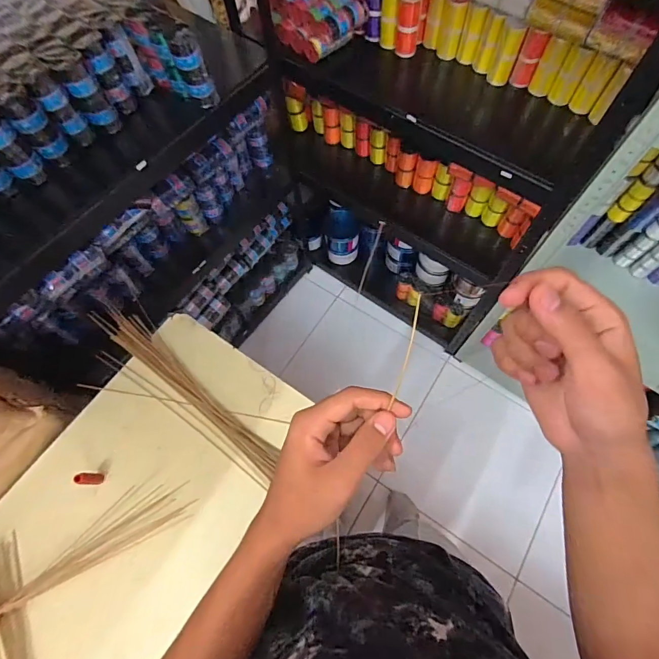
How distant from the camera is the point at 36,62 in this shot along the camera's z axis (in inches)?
25.01

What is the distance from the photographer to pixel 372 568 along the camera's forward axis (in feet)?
1.322

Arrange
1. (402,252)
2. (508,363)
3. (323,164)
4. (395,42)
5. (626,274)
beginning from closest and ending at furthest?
(508,363)
(395,42)
(626,274)
(323,164)
(402,252)

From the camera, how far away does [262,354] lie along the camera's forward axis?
1.520m

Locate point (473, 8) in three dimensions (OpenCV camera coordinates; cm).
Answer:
(27.4, -61.0, 70.1)

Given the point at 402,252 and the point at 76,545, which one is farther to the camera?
the point at 402,252

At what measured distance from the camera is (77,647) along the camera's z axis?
0.621 metres

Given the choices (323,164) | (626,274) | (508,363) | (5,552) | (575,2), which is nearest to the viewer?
(508,363)

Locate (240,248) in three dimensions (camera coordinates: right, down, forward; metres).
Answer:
(-0.273, -0.254, 1.217)

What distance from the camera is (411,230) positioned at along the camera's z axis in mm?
1239

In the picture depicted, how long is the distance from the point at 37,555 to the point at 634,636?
2.569 ft

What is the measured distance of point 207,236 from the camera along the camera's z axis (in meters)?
1.089

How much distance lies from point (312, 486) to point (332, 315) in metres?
1.302

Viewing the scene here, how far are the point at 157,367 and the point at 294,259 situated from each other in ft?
2.820

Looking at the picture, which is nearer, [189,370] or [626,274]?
[189,370]

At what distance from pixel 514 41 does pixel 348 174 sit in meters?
0.636

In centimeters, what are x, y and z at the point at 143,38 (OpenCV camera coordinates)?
(-33.5, -52.7, 69.7)

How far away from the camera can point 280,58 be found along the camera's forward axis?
836 mm

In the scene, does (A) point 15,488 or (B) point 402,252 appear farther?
(B) point 402,252

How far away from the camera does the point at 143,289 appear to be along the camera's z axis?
3.456 feet

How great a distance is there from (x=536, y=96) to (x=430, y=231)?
0.478m

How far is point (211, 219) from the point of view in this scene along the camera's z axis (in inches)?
41.68

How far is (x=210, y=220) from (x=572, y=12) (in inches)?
34.75
